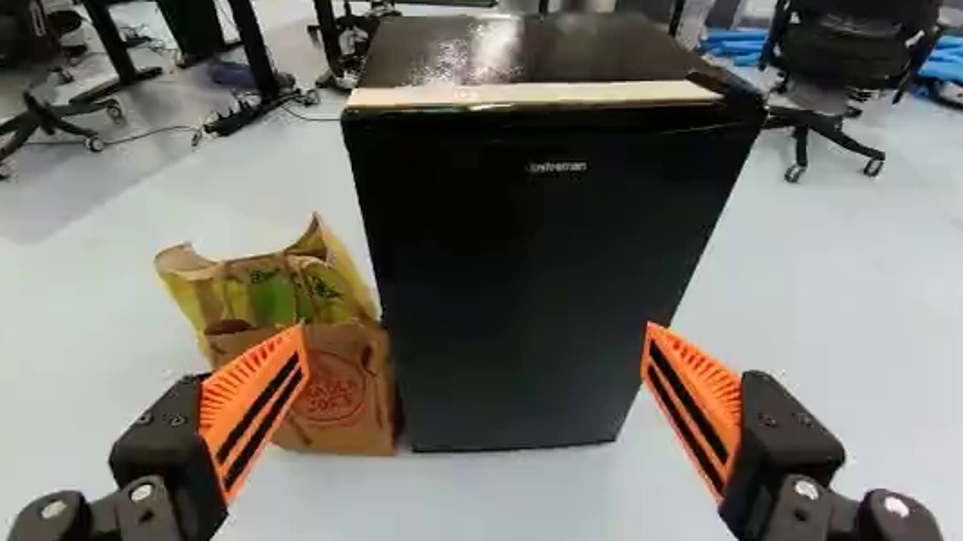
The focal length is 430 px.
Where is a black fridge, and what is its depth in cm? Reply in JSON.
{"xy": [547, 166], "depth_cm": 48.0}
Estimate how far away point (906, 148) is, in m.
1.94
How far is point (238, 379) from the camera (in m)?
0.14
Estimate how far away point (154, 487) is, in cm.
10.3
